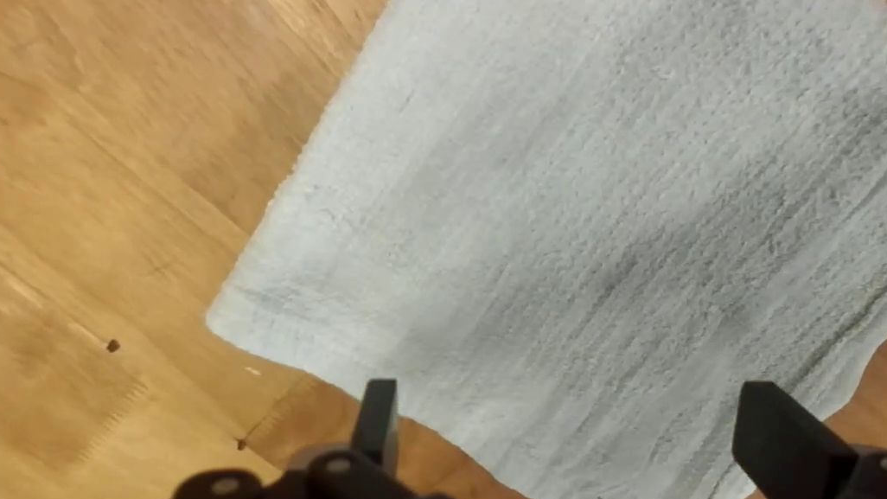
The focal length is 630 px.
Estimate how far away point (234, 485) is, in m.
0.106
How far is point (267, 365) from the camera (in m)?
0.260
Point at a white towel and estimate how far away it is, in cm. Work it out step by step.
Pixel: (629, 204)
Edge pixels: (358, 59), (874, 349)
Span in the image = √((874 - 358)² + (349 - 59)²) = 592 px
True span ≈ 21.0 cm
Depth = focal length × true span / span in the image = 630 × 21.0 / 592 = 22.3 cm
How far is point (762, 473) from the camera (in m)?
0.149
